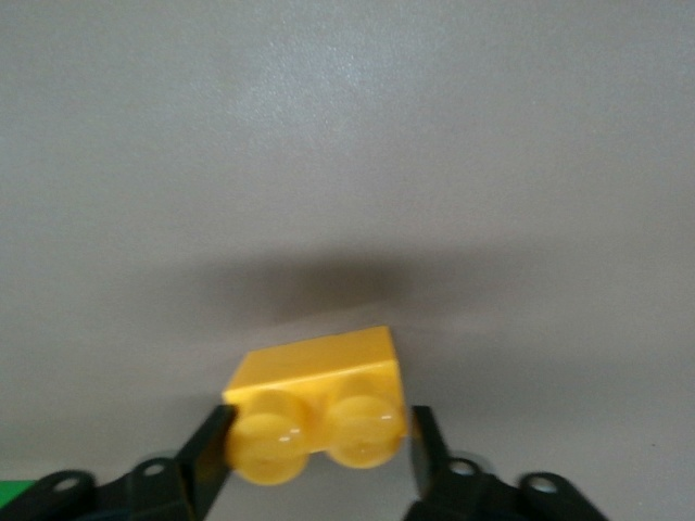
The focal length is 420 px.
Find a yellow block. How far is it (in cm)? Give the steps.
Location: (327, 393)
Endpoints: (234, 421), (402, 392)
Size in pixels = √((402 - 234)² + (421 - 392)²) = 170 px
True size ≈ 5.7 cm
Depth = focal length × true size / size in pixels = 420 × 5.7 / 170 = 14.1 cm
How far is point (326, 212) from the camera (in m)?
0.168
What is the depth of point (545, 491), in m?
0.100
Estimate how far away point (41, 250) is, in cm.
17.0
